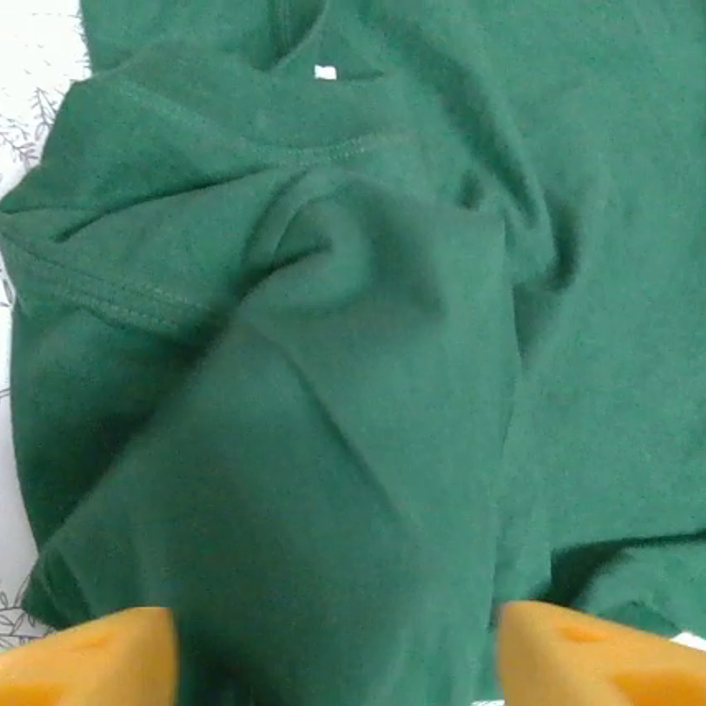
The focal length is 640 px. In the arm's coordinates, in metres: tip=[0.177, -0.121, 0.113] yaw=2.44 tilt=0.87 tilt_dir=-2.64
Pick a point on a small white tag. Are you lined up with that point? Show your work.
Small white tag: at (324, 71)
Spot straight below the gripper: (192, 628)
Gap right in the picture ≈ 0.037 m
Gap up in the picture ≈ 0.208 m
Picture right, in the arm's axes = (cos(yaw), sin(yaw)) = (cos(2.44), sin(2.44)) = (-0.764, 0.645)
Picture up, in the arm's axes = (-sin(yaw), cos(yaw)) = (-0.645, -0.764)
Move = gap right × picture right + gap up × picture up = 0.037 × (-0.764, 0.645) + 0.208 × (-0.645, -0.764) = (-0.162, -0.135) m
New position = tip + move = (0.177, -0.121) + (-0.162, -0.135) = (0.015, -0.256) m
Length of the move = √((-0.162)² + (-0.135)²) = 0.211 m
Lined up (within 0.02 m)? 0.211 ≥ 0.02, so no
